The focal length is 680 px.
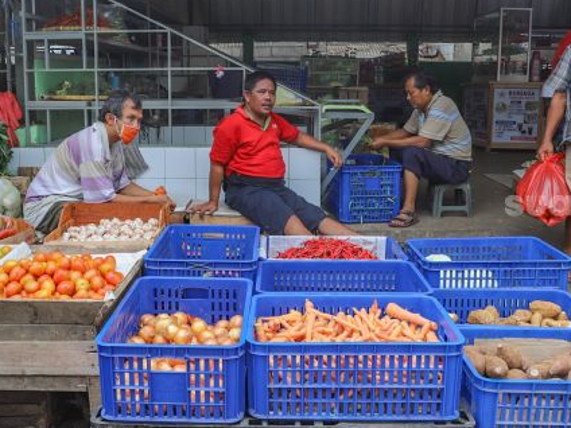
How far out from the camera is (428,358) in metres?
2.31

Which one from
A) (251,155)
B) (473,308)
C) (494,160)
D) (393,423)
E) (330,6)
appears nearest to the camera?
(393,423)

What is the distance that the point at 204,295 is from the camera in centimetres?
318

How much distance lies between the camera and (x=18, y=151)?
5.75 metres

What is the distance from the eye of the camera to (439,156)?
5625 millimetres

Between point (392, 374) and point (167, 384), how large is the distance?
765mm

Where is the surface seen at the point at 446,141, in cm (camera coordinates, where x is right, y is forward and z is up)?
(136, 572, 61)

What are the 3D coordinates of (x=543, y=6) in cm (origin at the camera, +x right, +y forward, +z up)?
(509, 1337, 411)

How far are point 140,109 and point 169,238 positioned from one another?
3.63 feet

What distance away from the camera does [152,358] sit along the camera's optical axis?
91.3 inches

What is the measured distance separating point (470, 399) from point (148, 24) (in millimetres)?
7228

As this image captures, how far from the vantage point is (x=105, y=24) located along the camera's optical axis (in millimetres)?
6439

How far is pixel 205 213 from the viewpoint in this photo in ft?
16.2

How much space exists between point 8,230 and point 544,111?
25.7 ft

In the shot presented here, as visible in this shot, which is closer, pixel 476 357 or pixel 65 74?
pixel 476 357

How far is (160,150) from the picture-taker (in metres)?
5.66

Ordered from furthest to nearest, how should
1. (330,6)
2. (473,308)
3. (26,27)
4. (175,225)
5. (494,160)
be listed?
(330,6)
(494,160)
(26,27)
(175,225)
(473,308)

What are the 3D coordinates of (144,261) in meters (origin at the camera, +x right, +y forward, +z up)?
(-0.74, 3.56, -0.25)

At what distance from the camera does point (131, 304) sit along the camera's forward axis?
2918 mm

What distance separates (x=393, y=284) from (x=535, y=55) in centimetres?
825

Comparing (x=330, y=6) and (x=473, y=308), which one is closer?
(x=473, y=308)

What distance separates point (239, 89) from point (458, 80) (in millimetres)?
8225

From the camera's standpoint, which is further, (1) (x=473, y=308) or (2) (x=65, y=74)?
(2) (x=65, y=74)
